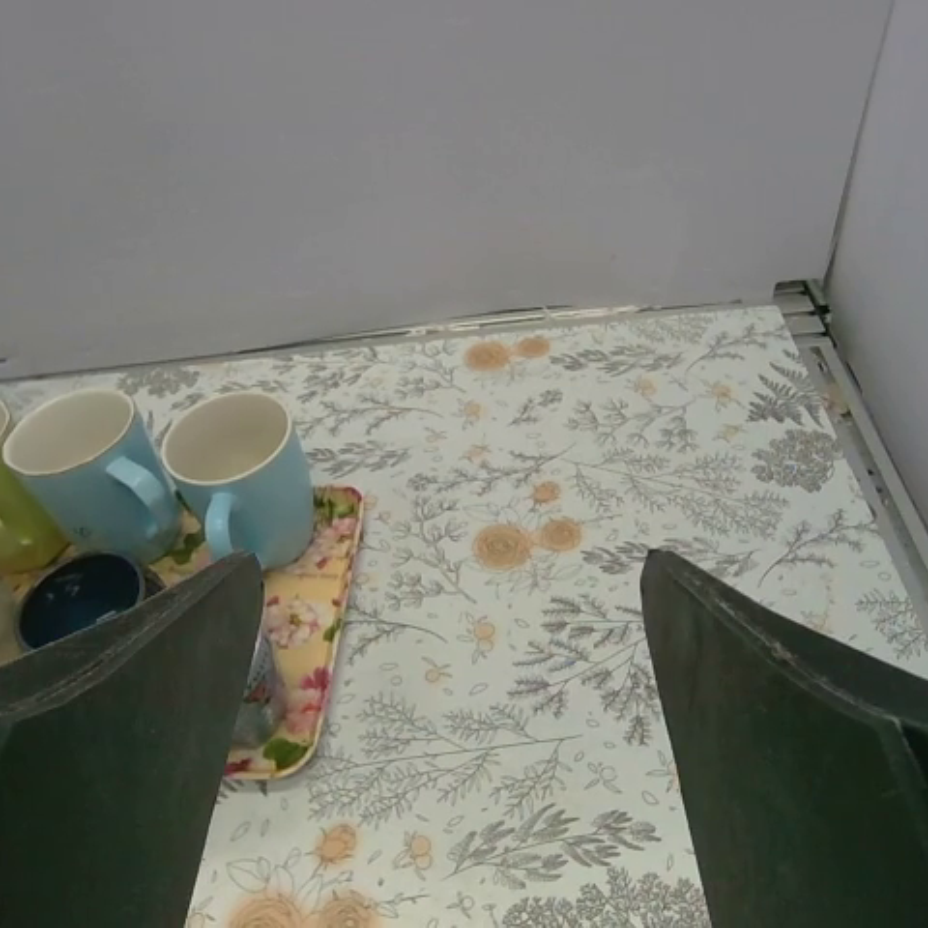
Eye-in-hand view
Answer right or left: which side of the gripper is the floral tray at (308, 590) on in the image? left
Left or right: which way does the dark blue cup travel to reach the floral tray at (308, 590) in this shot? right
